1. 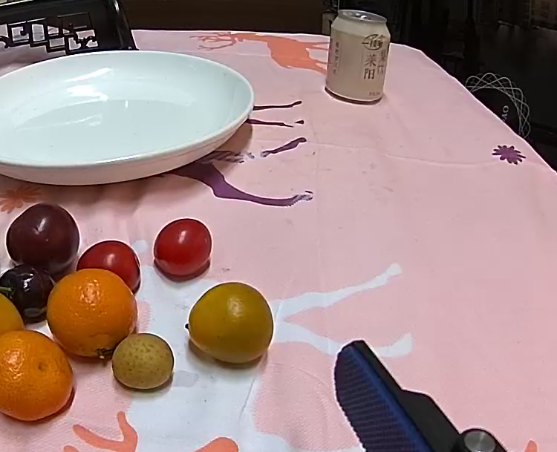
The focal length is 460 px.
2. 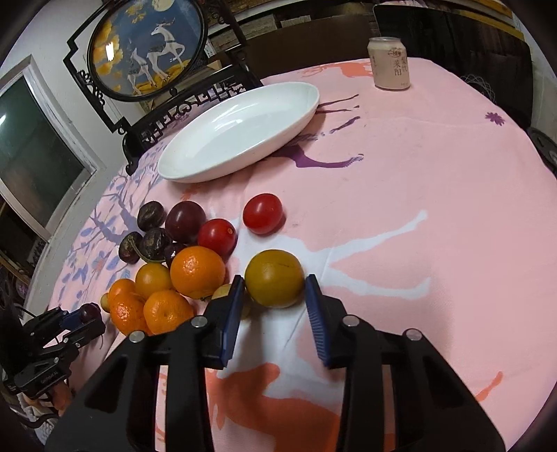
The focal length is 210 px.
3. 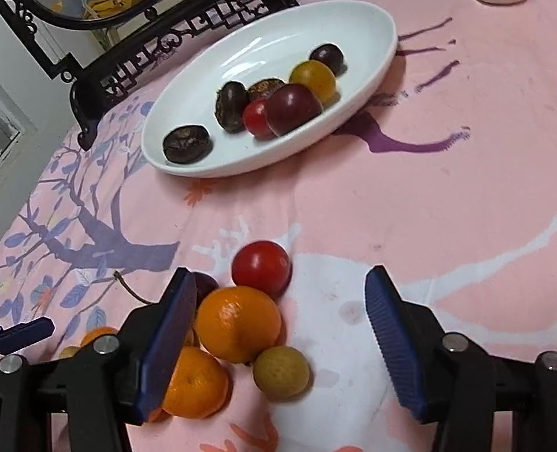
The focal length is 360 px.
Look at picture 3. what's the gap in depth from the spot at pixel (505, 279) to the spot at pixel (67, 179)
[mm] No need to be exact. 329
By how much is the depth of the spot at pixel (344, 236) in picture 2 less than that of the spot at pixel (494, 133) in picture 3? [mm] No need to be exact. 38
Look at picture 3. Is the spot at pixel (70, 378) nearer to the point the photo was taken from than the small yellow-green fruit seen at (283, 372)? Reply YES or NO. YES
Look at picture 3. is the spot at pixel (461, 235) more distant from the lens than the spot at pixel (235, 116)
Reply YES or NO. NO
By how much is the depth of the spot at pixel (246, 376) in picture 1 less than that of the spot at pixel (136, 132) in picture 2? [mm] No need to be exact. 238
